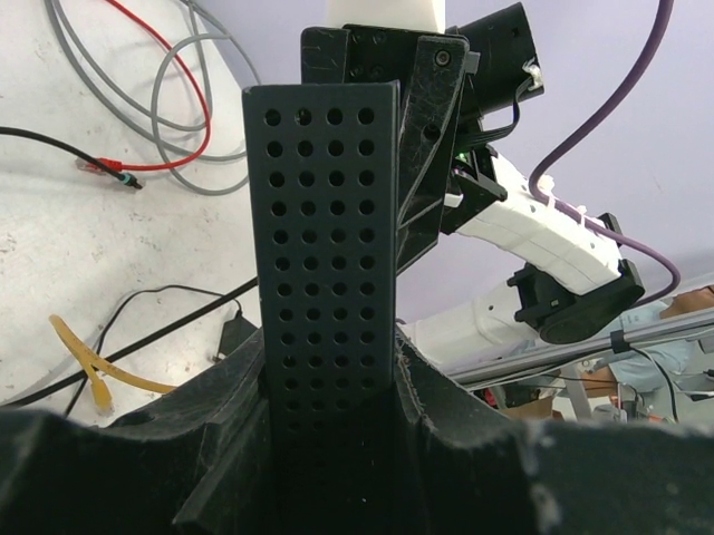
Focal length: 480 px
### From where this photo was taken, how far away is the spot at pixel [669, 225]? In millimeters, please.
848 millimeters, roughly.

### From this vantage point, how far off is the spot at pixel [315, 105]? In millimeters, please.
Approximately 79 millimeters.

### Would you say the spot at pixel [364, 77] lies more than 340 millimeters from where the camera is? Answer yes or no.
No

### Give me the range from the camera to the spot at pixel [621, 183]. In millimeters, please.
Looks like 833 millimeters.

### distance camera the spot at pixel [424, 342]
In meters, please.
I'd say 0.624 meters.

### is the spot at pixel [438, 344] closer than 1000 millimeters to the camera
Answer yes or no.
Yes

